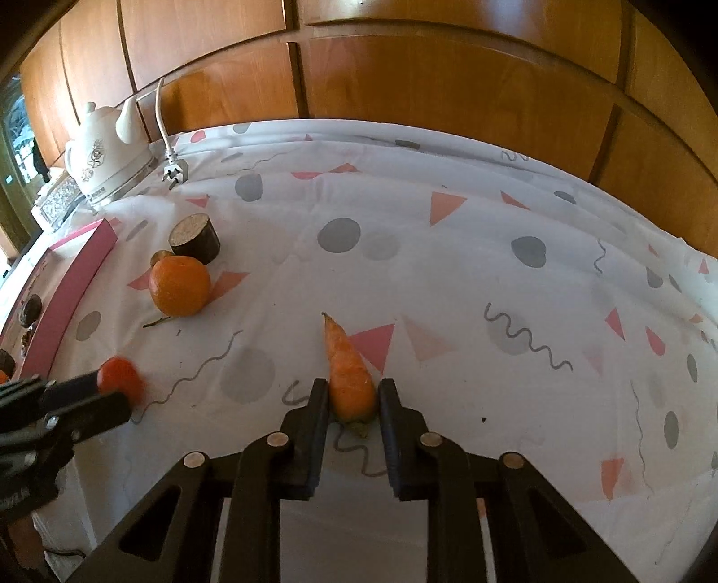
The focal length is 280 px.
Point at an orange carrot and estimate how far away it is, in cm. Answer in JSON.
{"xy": [348, 372], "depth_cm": 11.8}
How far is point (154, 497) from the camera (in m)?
0.045
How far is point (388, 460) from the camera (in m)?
0.080
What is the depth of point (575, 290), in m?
0.152
